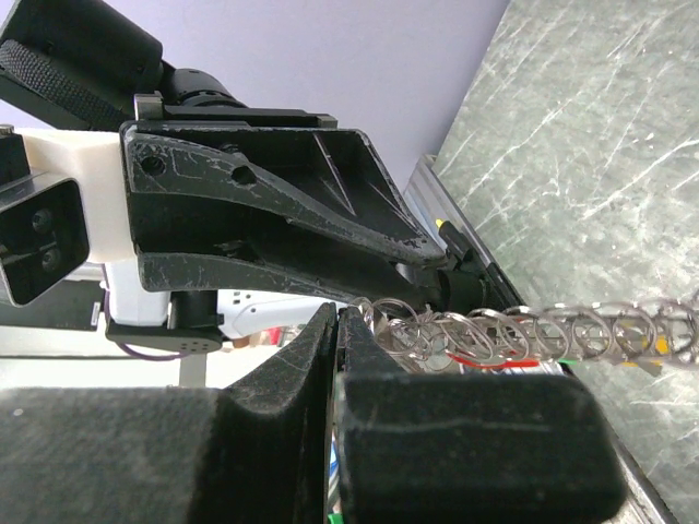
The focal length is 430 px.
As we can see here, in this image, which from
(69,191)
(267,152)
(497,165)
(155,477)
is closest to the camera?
(155,477)

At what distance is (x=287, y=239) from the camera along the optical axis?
7.39 inches

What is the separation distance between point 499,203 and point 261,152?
1.438 ft

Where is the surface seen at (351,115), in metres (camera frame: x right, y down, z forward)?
(-0.010, -0.225, 0.670)

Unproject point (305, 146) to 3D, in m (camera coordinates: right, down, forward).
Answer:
(-0.023, -0.050, 0.190)

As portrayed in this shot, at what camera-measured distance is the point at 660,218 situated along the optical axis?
36.4 centimetres

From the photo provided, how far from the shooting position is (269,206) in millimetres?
163

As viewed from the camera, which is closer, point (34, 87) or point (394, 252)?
point (394, 252)

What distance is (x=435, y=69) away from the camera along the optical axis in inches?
25.62

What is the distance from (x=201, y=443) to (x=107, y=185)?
156 mm

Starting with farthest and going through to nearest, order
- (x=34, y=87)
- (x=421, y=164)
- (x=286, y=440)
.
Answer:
(x=421, y=164), (x=34, y=87), (x=286, y=440)

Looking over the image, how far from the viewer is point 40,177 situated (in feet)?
0.49

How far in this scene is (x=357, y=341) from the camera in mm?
105

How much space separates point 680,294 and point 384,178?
0.30m

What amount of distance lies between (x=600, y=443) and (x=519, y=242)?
0.52 metres

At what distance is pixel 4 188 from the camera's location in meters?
0.14

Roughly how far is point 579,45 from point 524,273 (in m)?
0.26

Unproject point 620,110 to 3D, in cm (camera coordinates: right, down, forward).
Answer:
(25.2, -14.2, 40.7)

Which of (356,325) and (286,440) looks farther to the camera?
(356,325)

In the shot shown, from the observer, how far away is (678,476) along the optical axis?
331 mm

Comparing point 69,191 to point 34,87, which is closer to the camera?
point 69,191

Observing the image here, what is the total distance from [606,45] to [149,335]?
55.9 centimetres

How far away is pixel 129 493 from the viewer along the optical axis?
0.097 ft
